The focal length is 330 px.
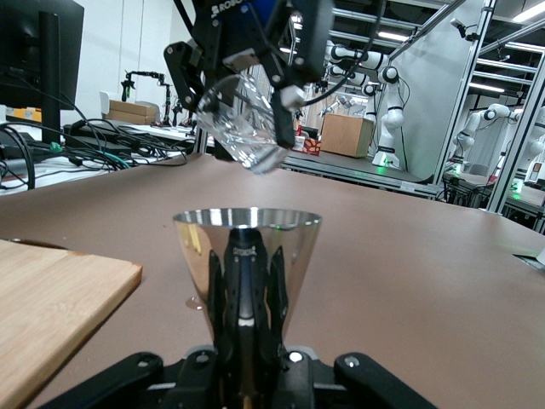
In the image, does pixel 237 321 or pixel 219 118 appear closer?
pixel 237 321

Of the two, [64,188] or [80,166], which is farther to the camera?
[80,166]

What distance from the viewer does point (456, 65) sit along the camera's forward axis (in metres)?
1.89

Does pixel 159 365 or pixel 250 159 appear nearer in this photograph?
pixel 159 365

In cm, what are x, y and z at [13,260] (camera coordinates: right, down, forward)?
(-24.1, 4.8, 30.0)

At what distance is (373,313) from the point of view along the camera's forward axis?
0.36m

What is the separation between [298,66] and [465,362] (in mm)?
312

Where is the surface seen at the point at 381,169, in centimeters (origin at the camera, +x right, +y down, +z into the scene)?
(71.5, -26.3, 223.1)

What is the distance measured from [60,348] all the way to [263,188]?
0.71 metres

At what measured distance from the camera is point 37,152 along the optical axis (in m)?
0.70

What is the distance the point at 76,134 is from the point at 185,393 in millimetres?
1154

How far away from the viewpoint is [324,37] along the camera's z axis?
28.9cm

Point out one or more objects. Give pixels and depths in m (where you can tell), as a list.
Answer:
- metal cup (247, 255): 0.100 m
- glass (247, 123)

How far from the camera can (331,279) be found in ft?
1.40

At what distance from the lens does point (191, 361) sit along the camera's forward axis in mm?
114

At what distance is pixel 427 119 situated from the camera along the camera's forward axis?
2.20 meters

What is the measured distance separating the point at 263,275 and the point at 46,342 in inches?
7.73

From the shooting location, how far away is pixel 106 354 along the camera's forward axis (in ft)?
0.78
